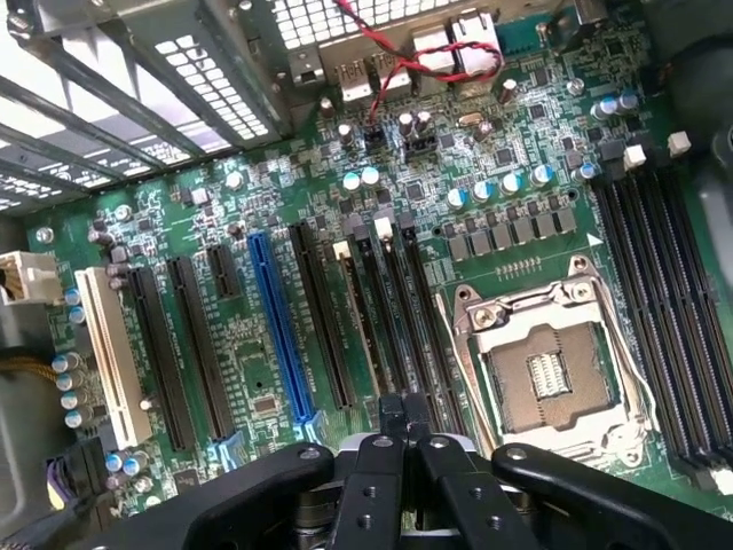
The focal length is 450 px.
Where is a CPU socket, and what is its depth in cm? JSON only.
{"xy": [551, 372], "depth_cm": 21.1}
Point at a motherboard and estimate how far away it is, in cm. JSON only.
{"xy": [458, 230], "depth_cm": 21.4}
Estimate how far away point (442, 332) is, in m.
0.21
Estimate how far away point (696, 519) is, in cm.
7.7
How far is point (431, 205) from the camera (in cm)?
21.6
